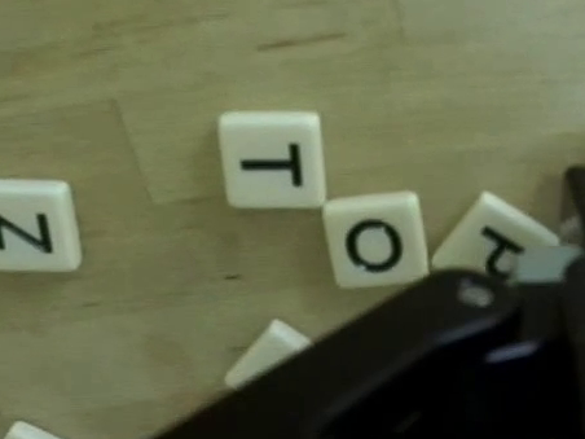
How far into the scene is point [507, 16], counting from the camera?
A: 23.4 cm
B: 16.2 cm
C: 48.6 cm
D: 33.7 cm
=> B
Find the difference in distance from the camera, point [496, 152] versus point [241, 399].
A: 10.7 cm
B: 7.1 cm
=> B
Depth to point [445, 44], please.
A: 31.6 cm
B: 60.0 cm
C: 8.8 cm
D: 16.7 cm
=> D
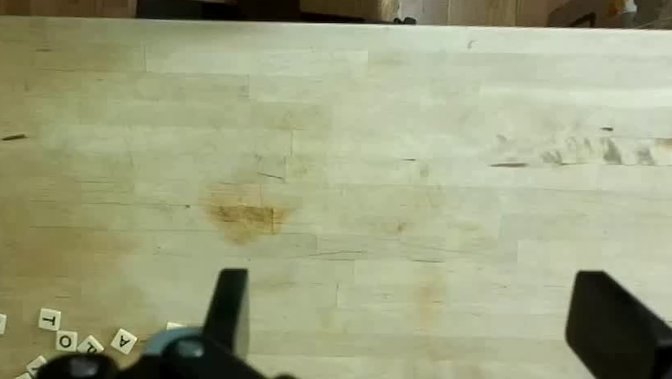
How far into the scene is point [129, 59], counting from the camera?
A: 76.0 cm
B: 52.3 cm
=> B
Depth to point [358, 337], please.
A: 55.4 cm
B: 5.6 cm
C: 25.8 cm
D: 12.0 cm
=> A
